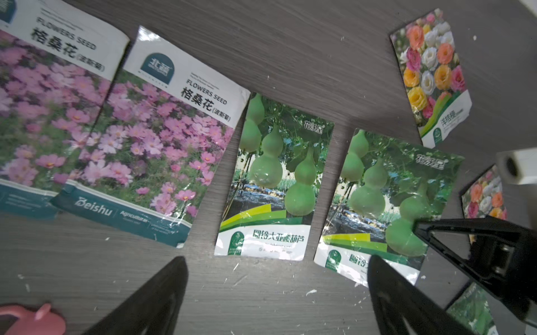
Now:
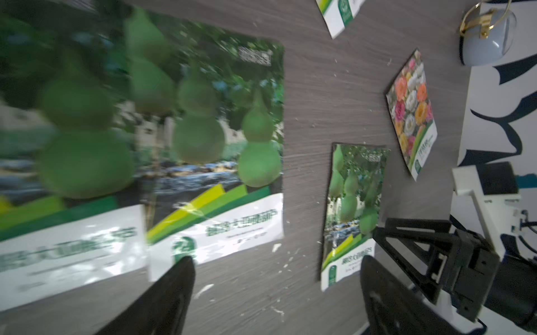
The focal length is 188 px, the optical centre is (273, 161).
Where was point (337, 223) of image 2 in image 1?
hidden
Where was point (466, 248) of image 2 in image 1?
moved
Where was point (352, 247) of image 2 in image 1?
hidden
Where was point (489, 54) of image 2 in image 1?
out of view
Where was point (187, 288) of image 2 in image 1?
on the gripper
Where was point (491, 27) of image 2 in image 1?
out of view
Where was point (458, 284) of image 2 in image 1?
out of view
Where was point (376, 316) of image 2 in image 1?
on the gripper
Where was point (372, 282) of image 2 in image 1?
on the gripper
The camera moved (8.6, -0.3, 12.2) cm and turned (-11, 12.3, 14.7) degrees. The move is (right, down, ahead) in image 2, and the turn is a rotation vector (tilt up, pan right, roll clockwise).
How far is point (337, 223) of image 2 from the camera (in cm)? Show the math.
In image 1: hidden, so can't triangulate
Depth: about 24.2 cm
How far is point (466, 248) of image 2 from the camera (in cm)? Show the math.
In image 1: it moved, so can't triangulate
Depth: about 17.9 cm
